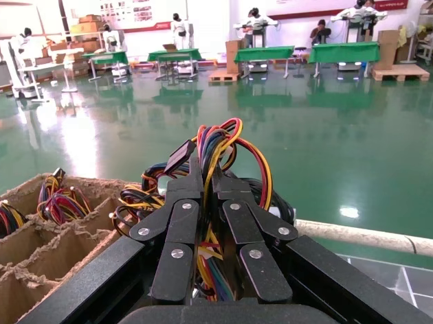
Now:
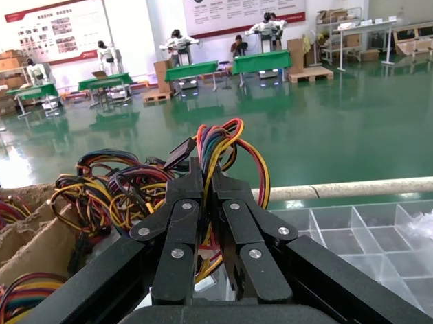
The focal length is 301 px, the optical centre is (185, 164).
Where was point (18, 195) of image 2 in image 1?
[80, 187]
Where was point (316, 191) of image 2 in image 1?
[414, 246]
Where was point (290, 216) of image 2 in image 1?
[372, 267]
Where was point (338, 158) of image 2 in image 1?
[418, 176]
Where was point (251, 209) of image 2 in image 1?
on the gripper
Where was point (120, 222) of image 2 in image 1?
hidden
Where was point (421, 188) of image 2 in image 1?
out of view
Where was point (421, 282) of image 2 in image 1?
out of view
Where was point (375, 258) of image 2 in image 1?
out of view
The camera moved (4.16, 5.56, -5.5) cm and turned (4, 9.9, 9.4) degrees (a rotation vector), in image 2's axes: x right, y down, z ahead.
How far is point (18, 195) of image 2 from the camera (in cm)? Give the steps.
Same point in image 1: (80, 187)
Lens distortion: small
With the camera's turn undone = (80, 187) rotated by (-4, -9.9, -9.4) degrees = (24, 234)
Disparity in y = 234 - 195 = 39 px
Pixels from centre = 234 - 164 = 70 px
Depth = (focal length · move down - pixels from centre · move ahead) / disparity = (301 · 5.56 - 70 · (-5.5)) / 39 = (1673.56 - (-385)) / 39 = 2058.56 / 39 = 52.8 cm
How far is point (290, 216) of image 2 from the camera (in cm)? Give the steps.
Same point in image 1: (372, 267)
Lens distortion: small
With the camera's turn undone = (372, 267) rotated by (-4, -9.9, -9.4) degrees = (324, 255)
Disparity in y = 255 - 216 = 39 px
Pixels from centre = 255 - 164 = 91 px
Depth = (focal length · move down - pixels from centre · move ahead) / disparity = (301 · 5.56 - 91 · (-5.5)) / 39 = (1673.56 - (-500.5)) / 39 = 2174.06 / 39 = 55.7 cm
